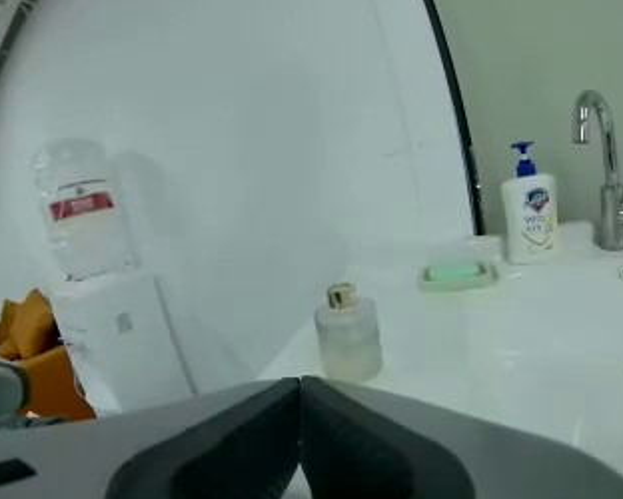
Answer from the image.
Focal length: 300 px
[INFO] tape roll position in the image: no tape roll in this image
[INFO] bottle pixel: (346, 334)
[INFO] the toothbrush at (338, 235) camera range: can't see any toothbrush
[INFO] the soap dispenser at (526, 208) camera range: 43.3 cm
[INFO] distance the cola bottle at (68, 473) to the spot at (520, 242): cola bottle not found
